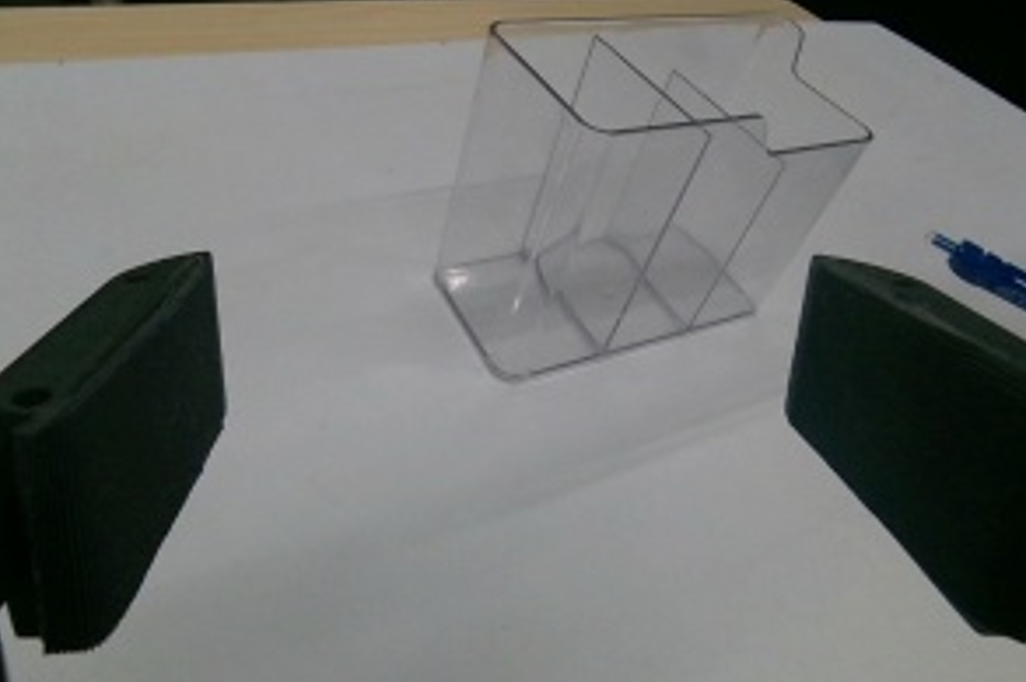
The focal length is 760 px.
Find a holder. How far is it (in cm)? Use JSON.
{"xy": [663, 155], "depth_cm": 20.7}
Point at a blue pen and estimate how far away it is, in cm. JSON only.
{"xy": [975, 264], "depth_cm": 29.7}
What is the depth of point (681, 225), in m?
0.236
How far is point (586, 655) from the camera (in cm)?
19.8
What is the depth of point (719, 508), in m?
0.239
